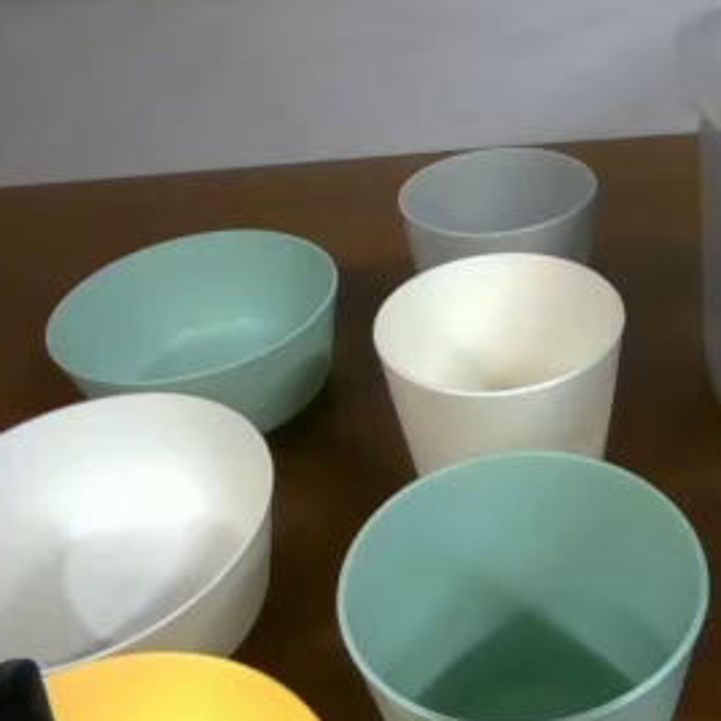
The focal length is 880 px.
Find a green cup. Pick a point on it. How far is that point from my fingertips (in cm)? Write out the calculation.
Where the fingertips would meet: pixel (473, 704), depth ≈ 9.5 cm
Green cup: pixel (523, 571), depth ≈ 23.2 cm
Forward = object depth - fingertip depth = 23.2 - 9.5 = 13.7 cm
Right of the fingertips ≈ 1.2 cm
Down from the fingertips ≈ 1.3 cm
Straight-line distance = √(forward² + right² + down²) = √(13.7² + 1.2² + 1.3²) = 13.8 cm
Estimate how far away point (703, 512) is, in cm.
30.8
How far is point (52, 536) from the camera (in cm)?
31.0
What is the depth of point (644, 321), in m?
0.408
